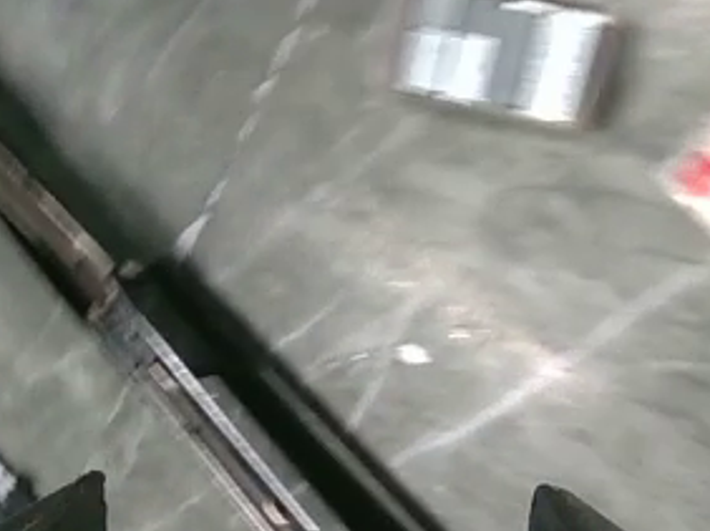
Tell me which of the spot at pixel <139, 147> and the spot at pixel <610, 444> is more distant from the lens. spot at pixel <139, 147>
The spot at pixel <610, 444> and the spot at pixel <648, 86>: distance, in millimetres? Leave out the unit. 89
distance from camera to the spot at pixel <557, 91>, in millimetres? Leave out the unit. 247
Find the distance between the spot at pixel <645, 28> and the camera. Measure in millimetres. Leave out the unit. 248
